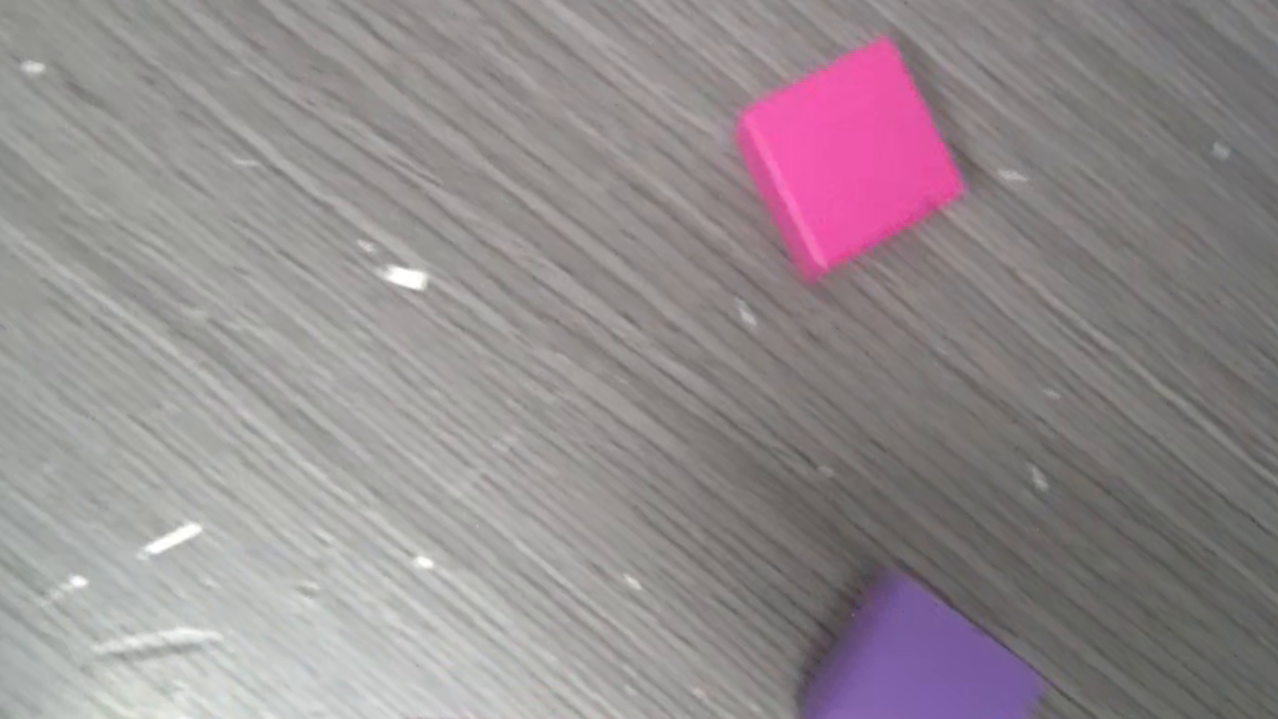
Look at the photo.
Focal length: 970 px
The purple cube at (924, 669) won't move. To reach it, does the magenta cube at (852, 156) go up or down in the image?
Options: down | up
down
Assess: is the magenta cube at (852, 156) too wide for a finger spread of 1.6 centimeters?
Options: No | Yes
Yes
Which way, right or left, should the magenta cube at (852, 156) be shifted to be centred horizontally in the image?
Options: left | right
left
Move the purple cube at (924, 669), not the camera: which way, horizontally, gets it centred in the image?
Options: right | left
left
